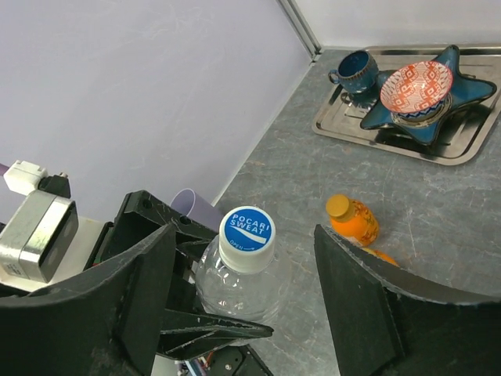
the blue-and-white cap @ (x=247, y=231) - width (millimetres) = 29
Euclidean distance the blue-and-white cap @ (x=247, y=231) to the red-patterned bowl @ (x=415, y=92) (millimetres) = 578
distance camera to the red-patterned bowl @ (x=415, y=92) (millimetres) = 591
